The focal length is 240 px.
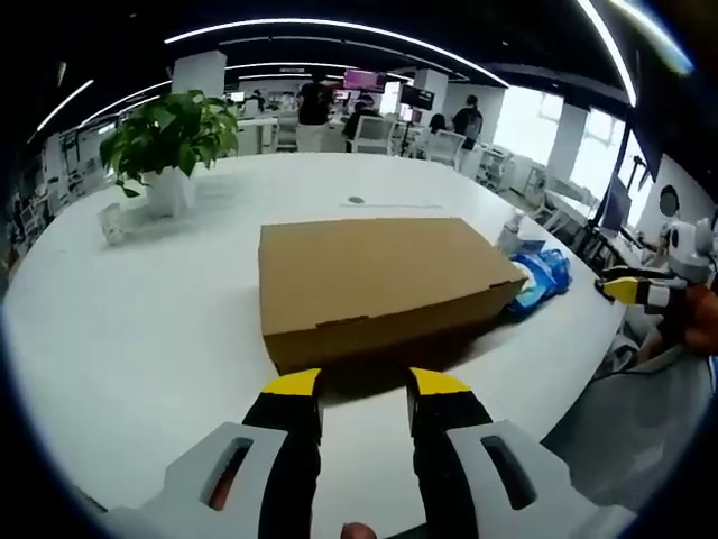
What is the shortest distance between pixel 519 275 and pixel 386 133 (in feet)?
9.291

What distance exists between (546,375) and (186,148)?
0.706 metres

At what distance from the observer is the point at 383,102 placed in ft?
15.750

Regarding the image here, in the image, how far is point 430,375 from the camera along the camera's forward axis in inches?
3.98

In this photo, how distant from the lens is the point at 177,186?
389 millimetres

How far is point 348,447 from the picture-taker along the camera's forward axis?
166 mm

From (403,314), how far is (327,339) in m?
0.064

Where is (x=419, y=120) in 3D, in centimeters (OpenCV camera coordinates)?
(88.6, -254.5, 349.2)

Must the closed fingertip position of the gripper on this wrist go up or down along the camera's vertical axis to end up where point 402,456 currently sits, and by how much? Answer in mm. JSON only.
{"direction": "down", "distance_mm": 121}

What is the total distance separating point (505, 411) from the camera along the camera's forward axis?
199 mm

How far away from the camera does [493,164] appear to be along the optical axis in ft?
12.693

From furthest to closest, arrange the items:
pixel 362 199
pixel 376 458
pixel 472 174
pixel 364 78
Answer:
pixel 472 174 → pixel 364 78 → pixel 362 199 → pixel 376 458

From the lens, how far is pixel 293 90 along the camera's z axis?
196.81 inches

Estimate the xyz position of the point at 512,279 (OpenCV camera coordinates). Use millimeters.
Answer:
(168, 14, 240)

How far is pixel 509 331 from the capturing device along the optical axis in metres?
0.297

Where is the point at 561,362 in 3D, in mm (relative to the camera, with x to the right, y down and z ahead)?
(298, 146, 252)

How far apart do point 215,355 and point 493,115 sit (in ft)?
21.012

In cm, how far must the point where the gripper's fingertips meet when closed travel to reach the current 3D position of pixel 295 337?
6.0

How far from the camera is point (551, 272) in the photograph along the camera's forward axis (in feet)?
1.201

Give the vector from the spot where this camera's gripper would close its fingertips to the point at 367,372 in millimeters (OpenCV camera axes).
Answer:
(2, 59, 107)

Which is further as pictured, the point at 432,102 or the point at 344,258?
the point at 432,102

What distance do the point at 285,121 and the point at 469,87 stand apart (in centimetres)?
531.3

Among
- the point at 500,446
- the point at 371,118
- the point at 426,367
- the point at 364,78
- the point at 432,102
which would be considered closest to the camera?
the point at 500,446

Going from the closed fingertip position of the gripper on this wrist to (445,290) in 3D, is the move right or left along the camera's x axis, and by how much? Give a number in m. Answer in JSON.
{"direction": "right", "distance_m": 0.074}

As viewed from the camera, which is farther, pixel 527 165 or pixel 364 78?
pixel 527 165

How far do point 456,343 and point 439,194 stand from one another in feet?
1.869

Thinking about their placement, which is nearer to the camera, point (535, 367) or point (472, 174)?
point (535, 367)
